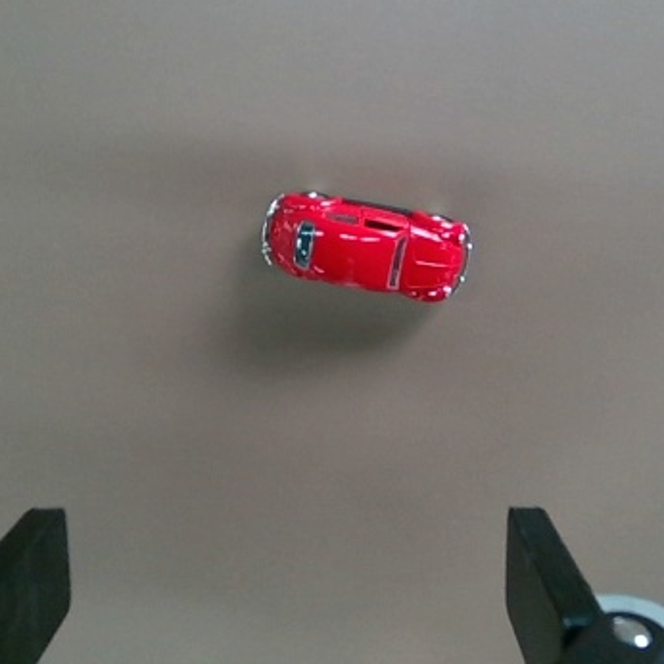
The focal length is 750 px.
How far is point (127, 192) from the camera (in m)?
0.41
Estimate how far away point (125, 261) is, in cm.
42.3
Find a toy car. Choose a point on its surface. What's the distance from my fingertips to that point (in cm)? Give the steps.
Where the fingertips would meet: at (289, 523), depth: about 16.4 cm
Toy car: at (327, 238), depth: about 37.6 cm
Ahead = object depth - fingertip depth = 37.6 - 16.4 = 21.2 cm
Right of the fingertips: about 0.6 cm
Down from the fingertips: about -6.4 cm
Straight-line distance = sqrt(ahead^2 + right^2 + down^2) = sqrt(21.2^2 + 0.6^2 + (-6.4)^2) = 22.2 cm
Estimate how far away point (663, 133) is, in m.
0.40
